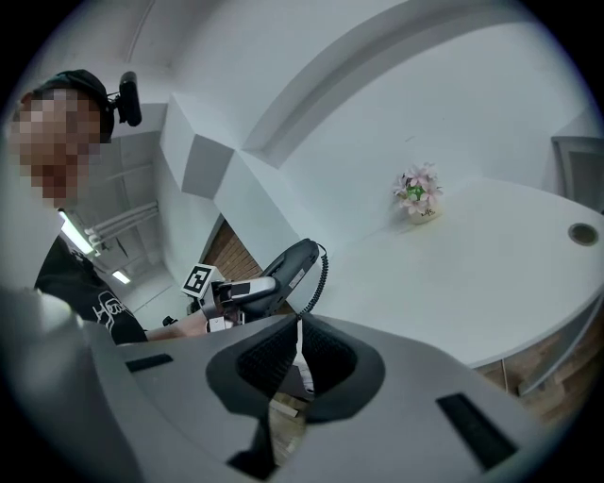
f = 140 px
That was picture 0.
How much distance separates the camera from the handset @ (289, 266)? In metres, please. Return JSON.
{"value_m": 0.257}
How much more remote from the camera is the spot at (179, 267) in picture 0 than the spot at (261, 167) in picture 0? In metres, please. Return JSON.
{"value_m": 1.699}
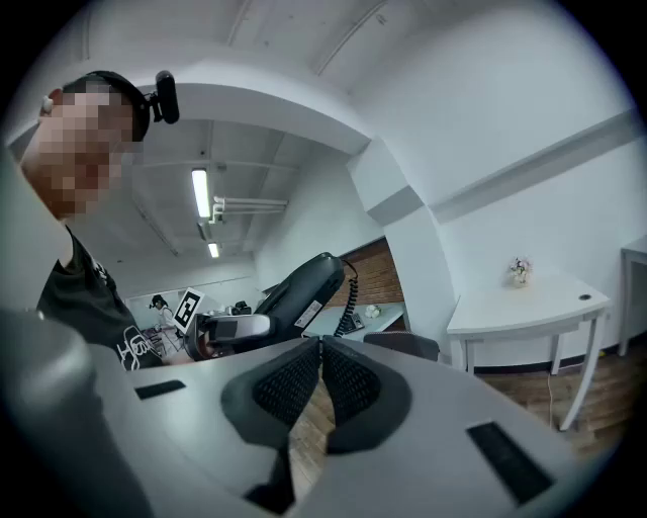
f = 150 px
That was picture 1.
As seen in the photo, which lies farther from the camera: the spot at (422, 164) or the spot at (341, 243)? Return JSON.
{"value": "spot at (341, 243)"}
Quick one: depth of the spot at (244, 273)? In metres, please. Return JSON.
{"value_m": 4.736}
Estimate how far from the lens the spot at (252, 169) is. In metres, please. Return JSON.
{"value_m": 2.153}
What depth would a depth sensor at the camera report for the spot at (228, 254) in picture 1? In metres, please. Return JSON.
{"value_m": 4.591}
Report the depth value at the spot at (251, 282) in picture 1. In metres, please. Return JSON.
{"value_m": 4.779}
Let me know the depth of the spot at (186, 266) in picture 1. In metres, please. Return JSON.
{"value_m": 3.729}
